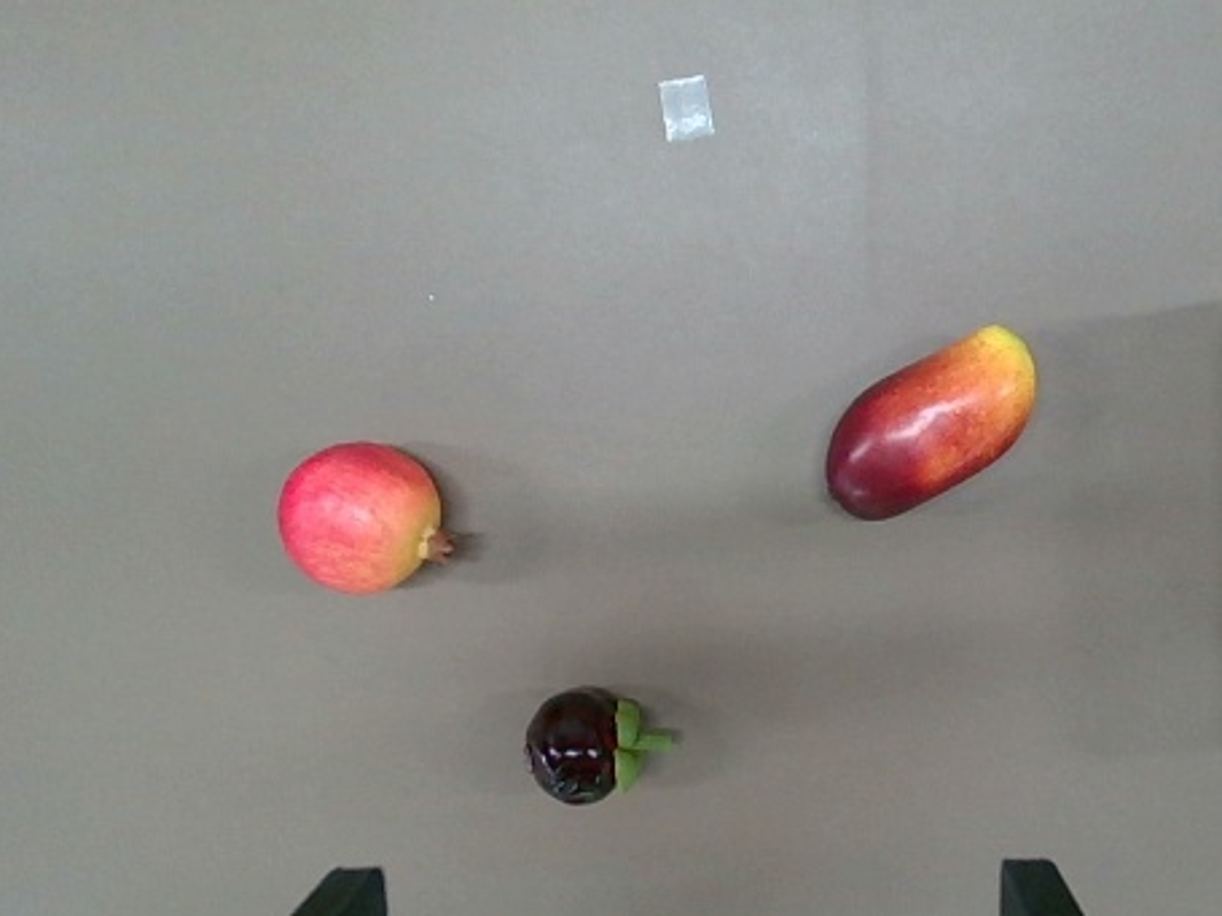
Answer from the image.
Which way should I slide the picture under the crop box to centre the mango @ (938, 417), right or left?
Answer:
Left.
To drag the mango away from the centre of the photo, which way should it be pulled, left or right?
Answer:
Right.
